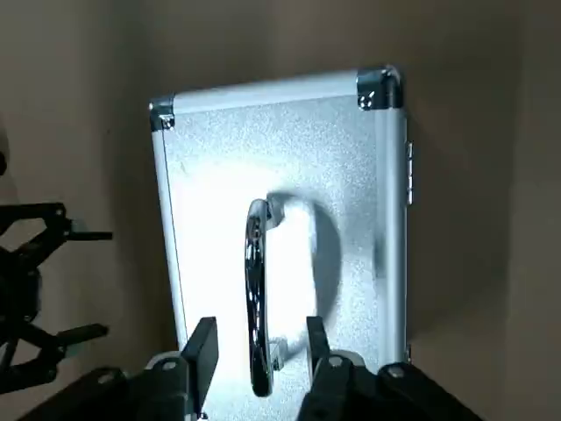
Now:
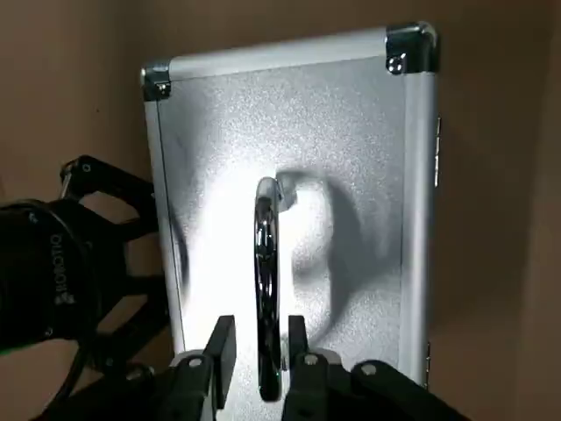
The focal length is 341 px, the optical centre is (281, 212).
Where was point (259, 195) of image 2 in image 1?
[250, 214]
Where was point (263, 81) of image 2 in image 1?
[254, 115]
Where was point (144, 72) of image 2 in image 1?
[151, 106]
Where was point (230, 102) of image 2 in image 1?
[226, 133]
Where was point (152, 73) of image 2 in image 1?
[159, 107]
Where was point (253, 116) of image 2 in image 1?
[246, 145]
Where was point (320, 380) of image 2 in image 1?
on the gripper
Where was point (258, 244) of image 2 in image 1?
[247, 257]
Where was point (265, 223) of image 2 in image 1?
[254, 239]
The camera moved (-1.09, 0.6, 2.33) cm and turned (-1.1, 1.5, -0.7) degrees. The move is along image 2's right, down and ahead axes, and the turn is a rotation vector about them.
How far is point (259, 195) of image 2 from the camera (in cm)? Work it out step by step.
In image 1: (250, 214)
Lens distortion: small
Corrected for the turn = (250, 214) rotated by (1.1, -1.5, 0.7) degrees = (241, 207)
Disparity in x = 241 − 259 = -18 px
Pixels from centre = 241 − 281 = -40 px
Depth = (focal length × move right − pixels from centre × move ahead) ÷ disparity = (341 × (-1.09) − (-40) × 2.33) ÷ (-18) = (-371.69 − (-93.2)) ÷ (-18) = -278.49 ÷ (-18) = 15.5 cm
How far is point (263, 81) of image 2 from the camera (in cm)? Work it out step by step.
In image 1: (254, 115)
Lens distortion: small
Corrected for the turn = (254, 115) rotated by (1.1, -1.5, 0.7) degrees = (246, 107)
Disparity in y = 107 − 81 = 26 px
Pixels from centre = 107 − 212 = -105 px
Depth = (focal length × move down − pixels from centre × move ahead) ÷ disparity = (341 × 0.6 − (-105) × 2.33) ÷ 26 = (204.6 − (-244.65)) ÷ 26 = 449.25 ÷ 26 = 17.3 cm
